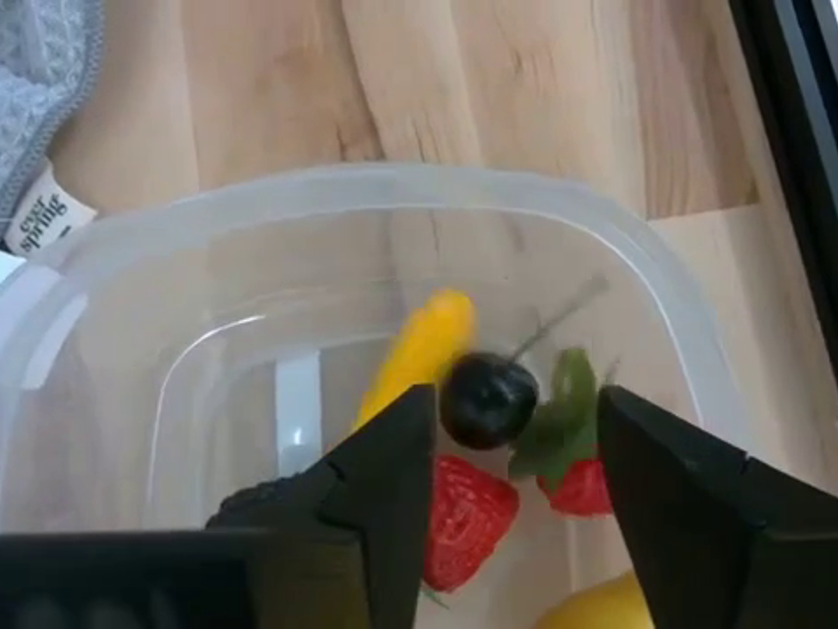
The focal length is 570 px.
Input: Is the dark cherry located at a straight-line distance greater than 0.01 meters from the gripper's fingertips? Answer in JSON.
Output: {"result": true}
Input: Can you tell me if the red berry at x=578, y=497 is right or left of the grey waffle towel at x=9, y=49 in this shot? Answer in JSON.
Output: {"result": "right"}
Input: With respect to the picture, does the grey waffle towel at x=9, y=49 head down or up to reach the red berry? Answer in JSON.
Output: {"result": "down"}
Input: To get the red strawberry at x=473, y=509 over to the grey waffle towel at x=9, y=49, would it have to go right or left in the image? Answer in JSON.
Output: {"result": "left"}
Input: Which vertical direction, in this photo, should the gripper move to close the distance between itself and the red strawberry at x=473, y=509? Answer in JSON.
Output: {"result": "down"}
